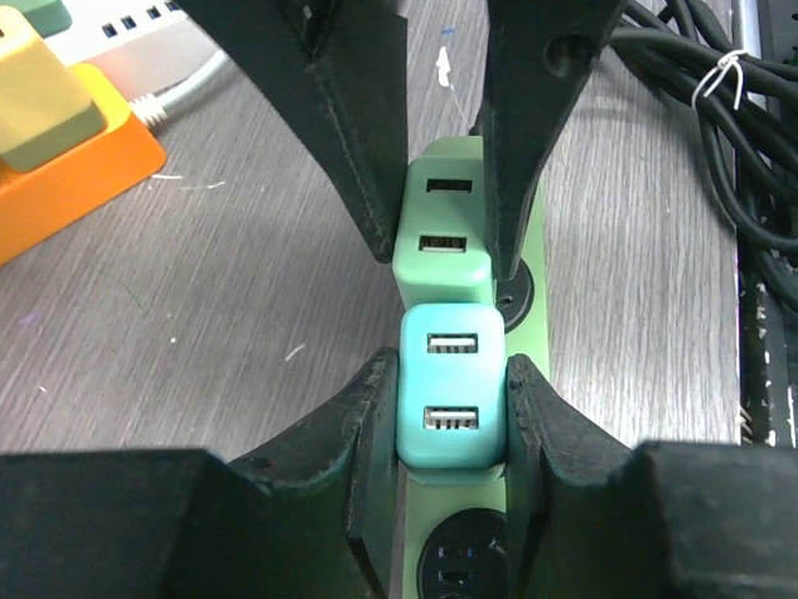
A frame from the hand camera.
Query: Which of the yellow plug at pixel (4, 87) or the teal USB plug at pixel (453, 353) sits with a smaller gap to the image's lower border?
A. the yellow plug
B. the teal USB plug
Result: B.
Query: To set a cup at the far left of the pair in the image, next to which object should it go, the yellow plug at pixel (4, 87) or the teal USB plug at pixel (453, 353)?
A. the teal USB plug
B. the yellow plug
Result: B.
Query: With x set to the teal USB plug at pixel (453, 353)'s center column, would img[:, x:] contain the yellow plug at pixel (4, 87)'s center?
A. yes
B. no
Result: B.
